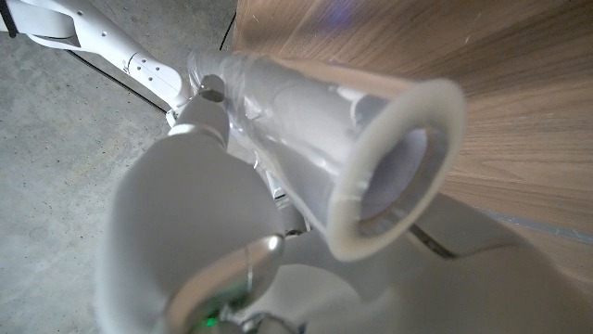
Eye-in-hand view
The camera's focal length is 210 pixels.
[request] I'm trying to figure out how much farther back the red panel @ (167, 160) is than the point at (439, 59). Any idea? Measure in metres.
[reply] This photo doesn't show any red panel.
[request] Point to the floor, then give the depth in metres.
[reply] (64, 139), 0.692m
